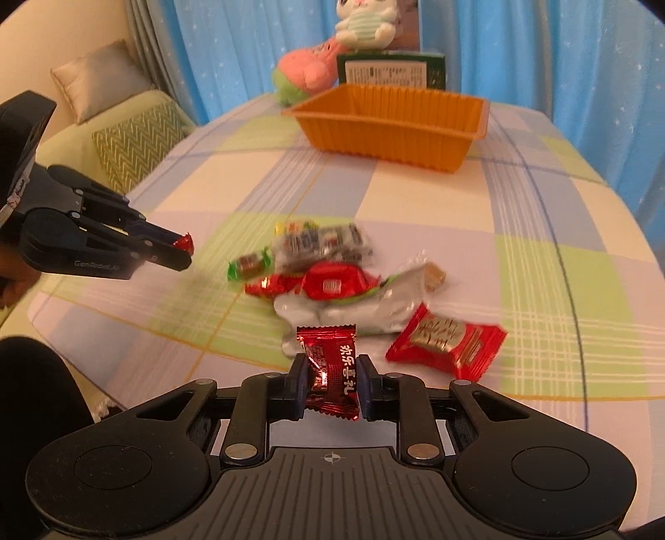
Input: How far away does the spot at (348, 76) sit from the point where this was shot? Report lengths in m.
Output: It's 0.492 m away.
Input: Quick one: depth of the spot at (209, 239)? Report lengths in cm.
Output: 32.3 cm from the camera.
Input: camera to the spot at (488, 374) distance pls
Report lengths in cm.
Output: Roughly 18.9 cm.
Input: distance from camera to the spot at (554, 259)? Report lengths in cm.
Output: Looks like 24.9 cm.
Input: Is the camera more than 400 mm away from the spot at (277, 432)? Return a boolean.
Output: False
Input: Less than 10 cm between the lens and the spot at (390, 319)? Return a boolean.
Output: False
